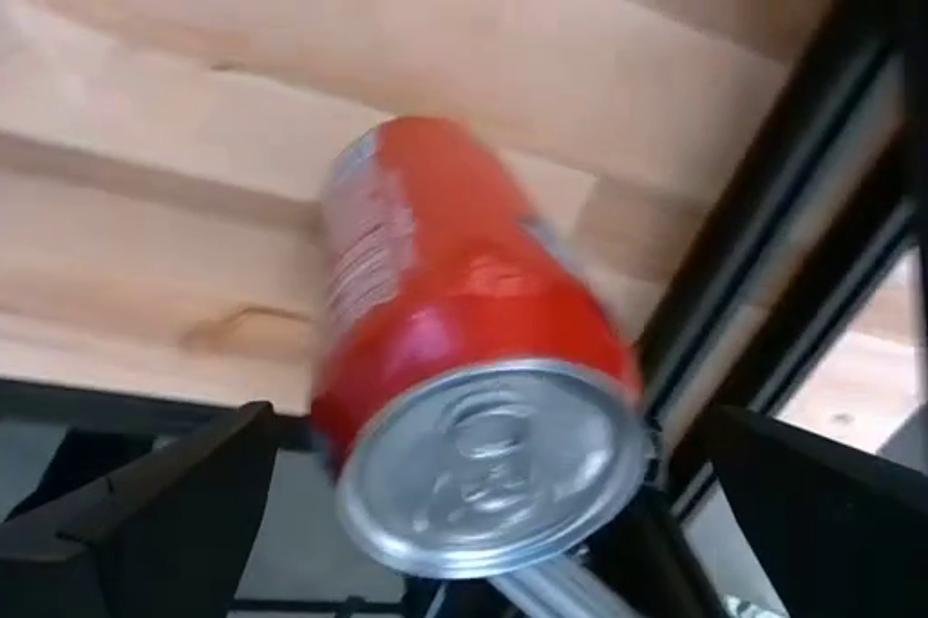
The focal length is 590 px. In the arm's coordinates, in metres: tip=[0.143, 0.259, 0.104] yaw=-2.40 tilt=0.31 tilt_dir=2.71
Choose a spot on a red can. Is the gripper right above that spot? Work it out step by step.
Red can: at (469, 391)
Spot straight below the gripper: (509, 423)
Offset right in the picture ~ -0.008 m
Offset up in the picture ~ 0.016 m
Picture right, in the arm's axes = (cos(yaw), sin(yaw)) = (cos(-2.40), sin(-2.40)) = (-0.737, -0.675)
Picture up, in the arm's axes = (-sin(yaw), cos(yaw)) = (0.675, -0.737)
Move = offset right * picture right + offset up * picture up = -0.008 * (-0.737, -0.675) + 0.016 * (0.675, -0.737) = (0.017, -0.006) m
Target = tip + move = (0.143, 0.259) + (0.017, -0.006) = (0.160, 0.253) m
Length of the move = sqrt(0.017**2 + (-0.006)**2) = 0.018 m
Lined up (within 0.02 m)? 0.018 < 0.02, so yes
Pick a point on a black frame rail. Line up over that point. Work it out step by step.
Black frame rail: at (838, 239)
Spot straight below the gripper: (509, 423)
Offset right in the picture ~ 0.151 m
Offset up in the picture ~ -0.027 m, after correcting for the viewing angle (in raw pixels, the point is above the landing spot)
Picture right, in the arm's axes = (cos(yaw), sin(yaw)) = (cos(-2.40), sin(-2.40)) = (-0.737, -0.675)
Picture up, in the arm's axes = (-sin(yaw), cos(yaw)) = (0.675, -0.737)
Move = offset right * picture right + offset up * picture up = 0.151 * (-0.737, -0.675) + (-0.027) * (0.675, -0.737) = (-0.130, -0.082) m
Target = tip + move = (0.143, 0.259) + (-0.130, -0.082) = (0.013, 0.177) m
Length of the move = sqrt((-0.130)**2 + (-0.082)**2) = 0.154 m
Lined up to begin with (within 0.02 m)? 0.154 >= 0.02, so no
